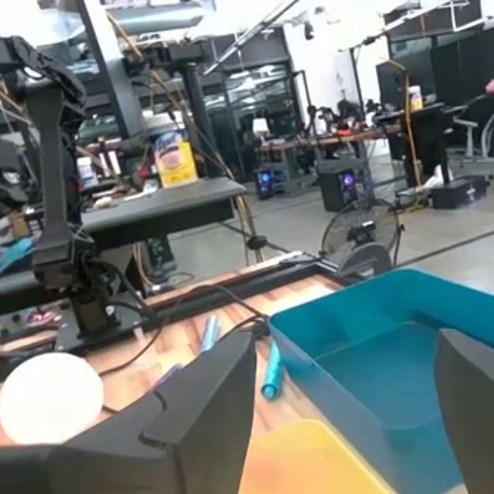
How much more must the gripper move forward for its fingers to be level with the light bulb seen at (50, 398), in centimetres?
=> 14.1 centimetres
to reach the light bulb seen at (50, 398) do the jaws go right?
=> no
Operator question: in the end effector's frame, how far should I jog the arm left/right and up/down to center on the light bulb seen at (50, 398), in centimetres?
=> 16.1 centimetres to the left, then 11.5 centimetres down
